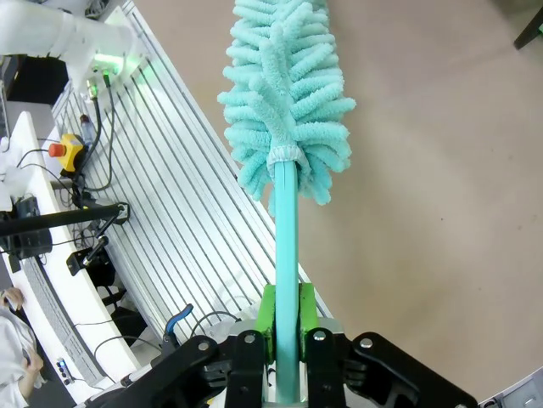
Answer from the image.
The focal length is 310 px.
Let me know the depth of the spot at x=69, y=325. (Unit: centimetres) Depth: 68.7 cm.
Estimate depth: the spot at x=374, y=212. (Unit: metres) Its depth is about 0.343 m.
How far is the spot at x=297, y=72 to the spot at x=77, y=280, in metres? ~0.748 m
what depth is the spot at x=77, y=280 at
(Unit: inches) It's about 25.4 in away.
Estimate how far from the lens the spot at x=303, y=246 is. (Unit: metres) I'd estimate 0.381 m.
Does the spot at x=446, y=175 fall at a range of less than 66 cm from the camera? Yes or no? Yes.
